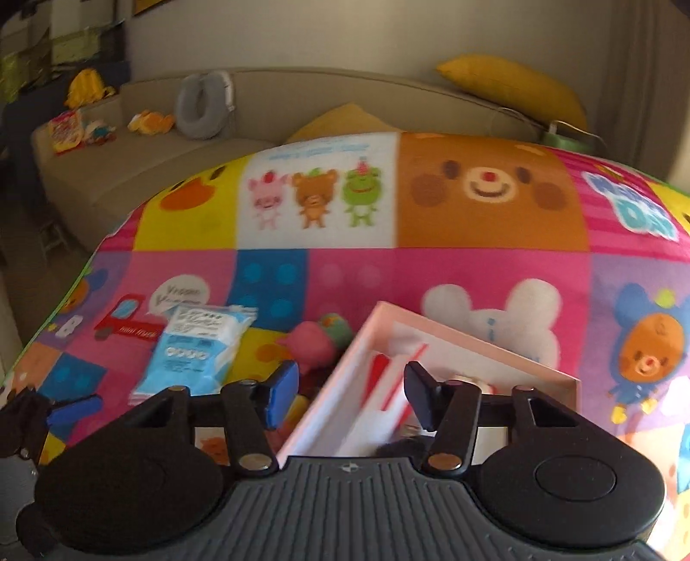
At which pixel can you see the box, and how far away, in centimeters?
(474, 341), 24.8 centimeters

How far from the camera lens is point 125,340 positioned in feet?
0.962

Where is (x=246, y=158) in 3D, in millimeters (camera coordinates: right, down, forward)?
(-139, -179, 393)

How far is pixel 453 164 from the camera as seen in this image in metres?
0.291

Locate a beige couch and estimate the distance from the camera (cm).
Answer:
(142,156), 93.8 cm

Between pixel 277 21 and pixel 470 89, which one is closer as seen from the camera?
pixel 470 89

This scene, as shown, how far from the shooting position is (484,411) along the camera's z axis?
0.081 meters

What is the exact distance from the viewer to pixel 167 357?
0.234m

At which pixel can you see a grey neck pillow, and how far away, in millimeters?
[202,104], 1017 millimeters

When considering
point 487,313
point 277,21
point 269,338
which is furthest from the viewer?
point 277,21

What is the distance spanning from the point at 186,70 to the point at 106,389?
1587mm

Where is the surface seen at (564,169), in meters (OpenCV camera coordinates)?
(0.229, -0.129, 0.268)

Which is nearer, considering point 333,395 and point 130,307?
point 333,395

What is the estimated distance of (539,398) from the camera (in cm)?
7.8

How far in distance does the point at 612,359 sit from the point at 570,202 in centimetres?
15.8

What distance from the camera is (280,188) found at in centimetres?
35.1

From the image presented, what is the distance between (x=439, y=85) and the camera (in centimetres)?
77.2

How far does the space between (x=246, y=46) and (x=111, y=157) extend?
0.727 metres

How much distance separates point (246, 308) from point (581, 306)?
32.4 centimetres

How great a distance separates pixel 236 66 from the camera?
1.104 meters

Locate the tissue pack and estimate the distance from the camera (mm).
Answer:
(198, 350), 246 mm
